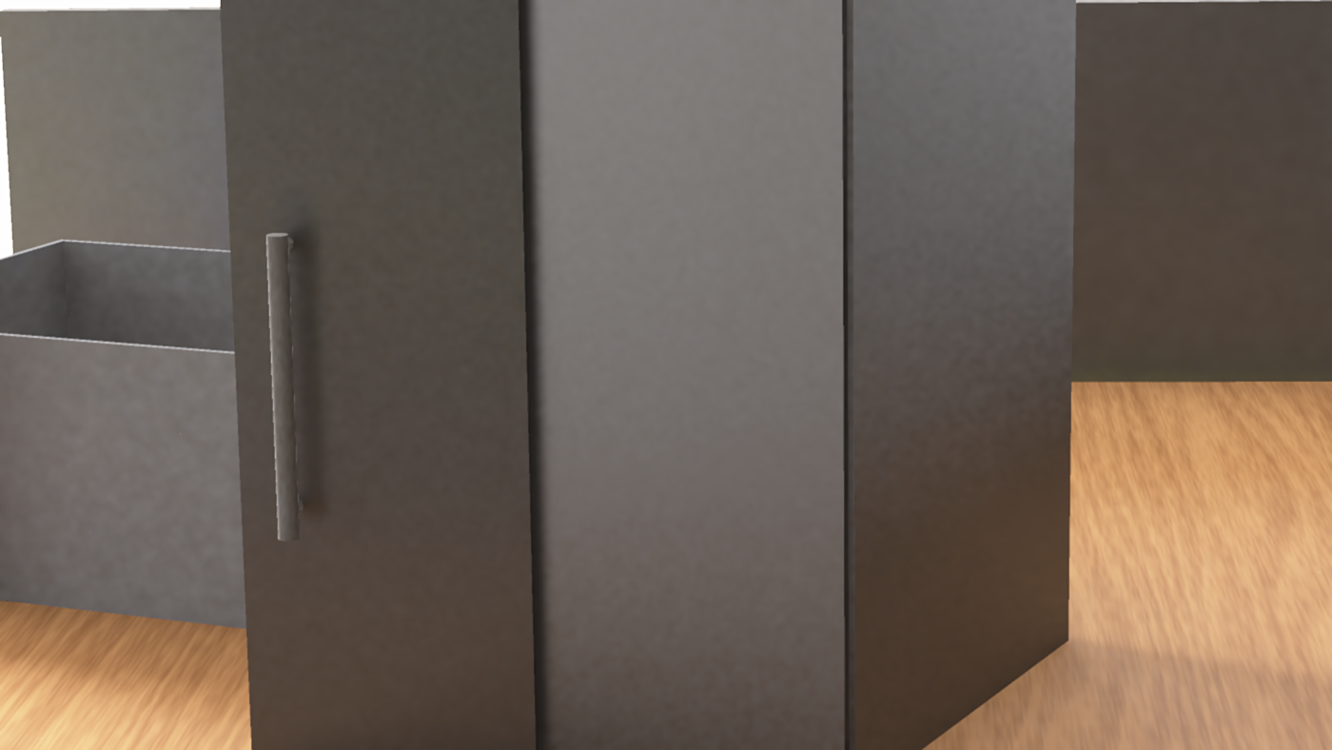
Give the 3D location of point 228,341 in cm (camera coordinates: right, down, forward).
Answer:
(-30.4, -2.4, 236.8)

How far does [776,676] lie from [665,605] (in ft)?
0.231

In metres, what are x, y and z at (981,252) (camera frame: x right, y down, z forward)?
(0.170, -0.066, 1.832)

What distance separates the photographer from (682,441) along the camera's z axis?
68.51 inches

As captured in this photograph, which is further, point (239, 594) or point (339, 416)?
point (239, 594)

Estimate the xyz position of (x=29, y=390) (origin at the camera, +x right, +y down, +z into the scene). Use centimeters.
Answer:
(-39.0, 1.0, 208.3)

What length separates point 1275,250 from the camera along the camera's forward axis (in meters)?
2.700

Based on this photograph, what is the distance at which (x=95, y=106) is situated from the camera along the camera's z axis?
273.3cm

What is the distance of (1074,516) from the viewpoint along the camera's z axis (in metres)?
2.288

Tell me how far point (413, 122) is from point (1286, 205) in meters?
1.137

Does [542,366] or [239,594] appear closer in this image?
[542,366]

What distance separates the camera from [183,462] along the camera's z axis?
6.721 feet

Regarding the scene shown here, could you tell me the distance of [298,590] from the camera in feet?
5.887

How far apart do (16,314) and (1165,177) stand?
91.7 centimetres

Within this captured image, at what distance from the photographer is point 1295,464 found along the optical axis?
241.8 cm

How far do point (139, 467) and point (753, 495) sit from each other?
49.4cm

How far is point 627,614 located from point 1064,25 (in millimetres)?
427

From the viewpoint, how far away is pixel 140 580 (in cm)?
207.9

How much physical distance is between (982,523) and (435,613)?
307mm

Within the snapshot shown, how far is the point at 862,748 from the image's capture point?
174.4cm
